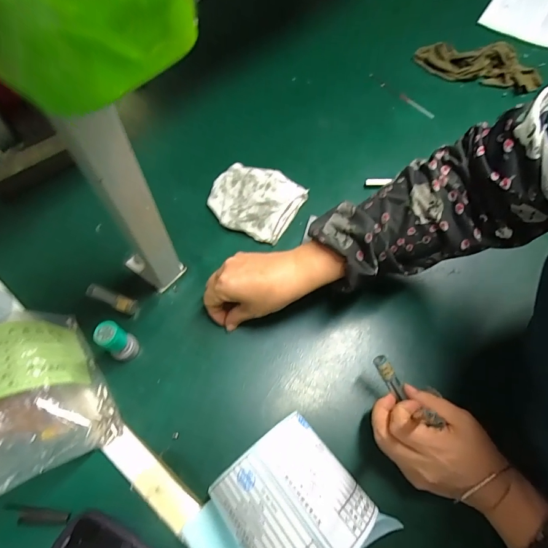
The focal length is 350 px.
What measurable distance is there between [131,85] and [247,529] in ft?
0.975

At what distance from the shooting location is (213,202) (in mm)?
444

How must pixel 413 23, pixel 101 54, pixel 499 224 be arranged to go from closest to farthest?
1. pixel 101 54
2. pixel 499 224
3. pixel 413 23

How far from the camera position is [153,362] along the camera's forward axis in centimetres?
36.5

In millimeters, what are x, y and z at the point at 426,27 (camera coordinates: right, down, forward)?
(477, -772, 1086)

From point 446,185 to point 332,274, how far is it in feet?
0.397

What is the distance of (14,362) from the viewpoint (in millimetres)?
297

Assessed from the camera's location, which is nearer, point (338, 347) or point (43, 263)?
point (338, 347)

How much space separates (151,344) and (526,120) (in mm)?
381

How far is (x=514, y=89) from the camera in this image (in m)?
0.587

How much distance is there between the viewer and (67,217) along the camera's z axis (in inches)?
16.29

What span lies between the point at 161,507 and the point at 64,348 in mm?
174

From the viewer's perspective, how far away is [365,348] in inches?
14.80

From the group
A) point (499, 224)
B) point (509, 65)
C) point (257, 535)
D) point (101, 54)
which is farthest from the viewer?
point (509, 65)

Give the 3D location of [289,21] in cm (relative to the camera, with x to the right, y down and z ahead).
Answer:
(3.9, -66.0, 90.3)

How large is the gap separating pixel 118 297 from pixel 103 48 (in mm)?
306

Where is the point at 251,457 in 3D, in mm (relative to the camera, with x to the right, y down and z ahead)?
(-18, 146, 276)

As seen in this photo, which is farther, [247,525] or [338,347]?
[338,347]

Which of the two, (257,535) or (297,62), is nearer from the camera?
(257,535)

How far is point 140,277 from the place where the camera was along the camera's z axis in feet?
1.326

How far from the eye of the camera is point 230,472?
274 millimetres

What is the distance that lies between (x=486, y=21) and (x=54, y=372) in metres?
1.093

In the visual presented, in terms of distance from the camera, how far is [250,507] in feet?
0.868
